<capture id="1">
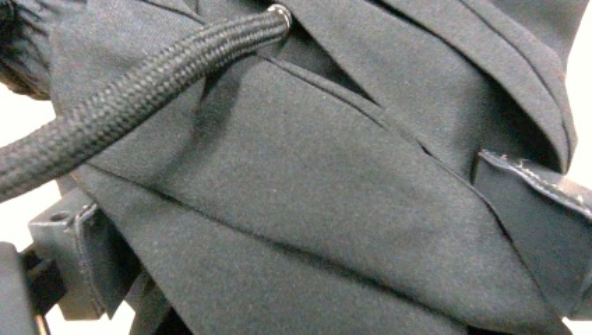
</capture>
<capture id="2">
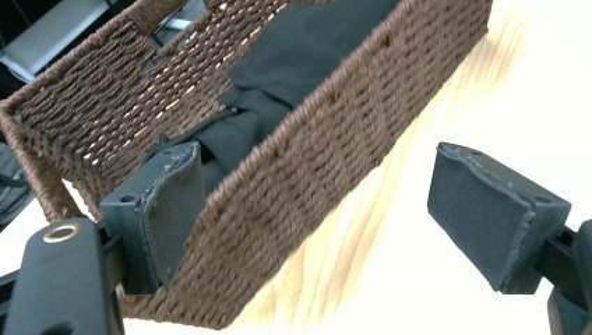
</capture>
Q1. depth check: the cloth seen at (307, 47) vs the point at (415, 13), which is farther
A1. The cloth seen at (307, 47).

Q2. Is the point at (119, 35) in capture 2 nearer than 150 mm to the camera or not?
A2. No.

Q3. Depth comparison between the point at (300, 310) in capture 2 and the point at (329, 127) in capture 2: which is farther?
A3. The point at (300, 310) in capture 2.

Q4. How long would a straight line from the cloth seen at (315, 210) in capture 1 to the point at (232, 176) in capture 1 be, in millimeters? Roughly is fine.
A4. 18 mm.

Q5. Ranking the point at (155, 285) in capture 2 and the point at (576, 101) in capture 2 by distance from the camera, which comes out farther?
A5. The point at (576, 101) in capture 2.

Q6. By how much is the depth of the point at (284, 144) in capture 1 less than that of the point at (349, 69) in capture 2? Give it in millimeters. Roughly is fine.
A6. 120 mm.

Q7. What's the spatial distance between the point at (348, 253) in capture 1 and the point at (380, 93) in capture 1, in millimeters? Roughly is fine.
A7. 36 mm.

